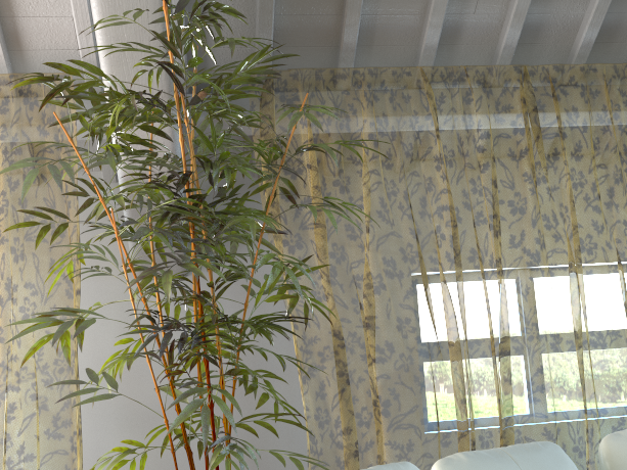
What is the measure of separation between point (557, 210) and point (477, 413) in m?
2.68

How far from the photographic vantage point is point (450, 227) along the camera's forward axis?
403 inches

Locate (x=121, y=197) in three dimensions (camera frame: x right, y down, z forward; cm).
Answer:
(-67, -13, 320)

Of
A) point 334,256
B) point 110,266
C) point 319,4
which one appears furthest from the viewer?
point 334,256

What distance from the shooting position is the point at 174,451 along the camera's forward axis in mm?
3021

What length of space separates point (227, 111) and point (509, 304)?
24.7ft

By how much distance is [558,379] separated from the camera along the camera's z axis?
934cm

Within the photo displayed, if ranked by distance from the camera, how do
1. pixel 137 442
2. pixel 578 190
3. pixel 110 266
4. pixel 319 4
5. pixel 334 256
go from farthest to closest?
pixel 334 256 → pixel 578 190 → pixel 110 266 → pixel 319 4 → pixel 137 442

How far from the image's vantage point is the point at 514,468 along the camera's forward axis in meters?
2.43

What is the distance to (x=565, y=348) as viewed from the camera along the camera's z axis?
9.62m

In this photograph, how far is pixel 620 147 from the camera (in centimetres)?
897

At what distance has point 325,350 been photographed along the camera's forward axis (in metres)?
10.4

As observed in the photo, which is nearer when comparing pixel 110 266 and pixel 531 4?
pixel 531 4

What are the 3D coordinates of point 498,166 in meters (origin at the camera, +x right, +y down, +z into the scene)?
(2.07, -0.77, 10.06)

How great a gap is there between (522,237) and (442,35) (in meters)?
5.37

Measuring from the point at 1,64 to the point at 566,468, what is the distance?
10.8 feet

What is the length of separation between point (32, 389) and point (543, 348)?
603 centimetres

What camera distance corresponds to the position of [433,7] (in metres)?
4.43

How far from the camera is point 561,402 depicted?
9.37 metres

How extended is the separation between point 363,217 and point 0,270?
171 inches

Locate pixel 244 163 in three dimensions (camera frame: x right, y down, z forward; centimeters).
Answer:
(-26, -27, 342)

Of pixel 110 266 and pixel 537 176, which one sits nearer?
pixel 110 266

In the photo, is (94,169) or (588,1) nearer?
(588,1)
